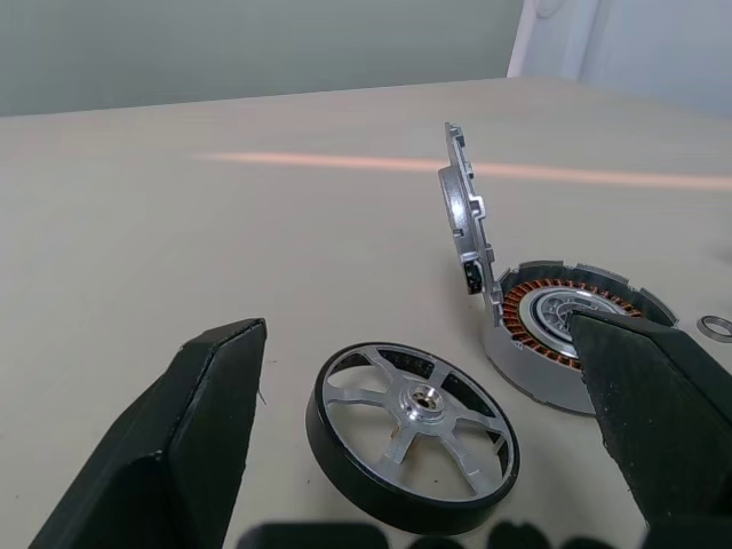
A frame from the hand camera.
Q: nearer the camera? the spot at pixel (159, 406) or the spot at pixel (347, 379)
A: the spot at pixel (159, 406)
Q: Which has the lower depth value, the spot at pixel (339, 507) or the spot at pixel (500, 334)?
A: the spot at pixel (339, 507)
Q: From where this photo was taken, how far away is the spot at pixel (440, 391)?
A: about 0.175m
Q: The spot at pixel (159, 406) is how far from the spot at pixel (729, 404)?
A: about 0.082m
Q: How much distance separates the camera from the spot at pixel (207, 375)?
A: about 0.072m
